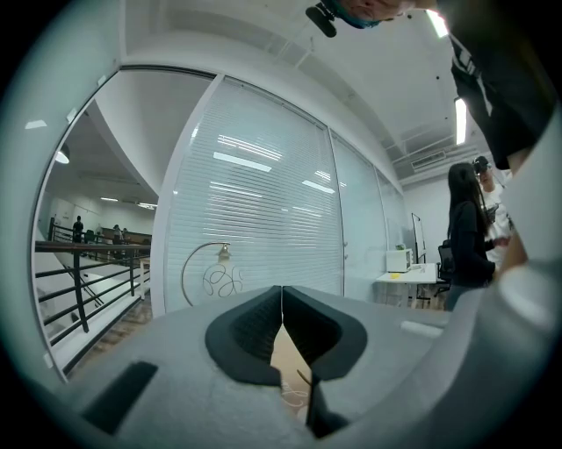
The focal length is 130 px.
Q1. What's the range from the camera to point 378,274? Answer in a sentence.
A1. The distance from the camera to point 378,274 is 1260 millimeters.

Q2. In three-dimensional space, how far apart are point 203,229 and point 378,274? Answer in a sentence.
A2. A string stretched from point 203,229 to point 378,274 would measure 1707 millimeters.

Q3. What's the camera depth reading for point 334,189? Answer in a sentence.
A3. The z-distance from the camera to point 334,189 is 1024 millimeters.

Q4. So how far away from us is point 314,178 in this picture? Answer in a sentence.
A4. From the viewpoint of this photo, point 314,178 is 925 millimeters away.

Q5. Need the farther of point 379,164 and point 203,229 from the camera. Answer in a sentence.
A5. Checking point 379,164 against point 203,229, the farther from the camera turns out to be point 379,164.

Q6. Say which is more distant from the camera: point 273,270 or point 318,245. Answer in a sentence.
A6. From the camera's viewpoint, the farther of point 273,270 and point 318,245 is point 318,245.

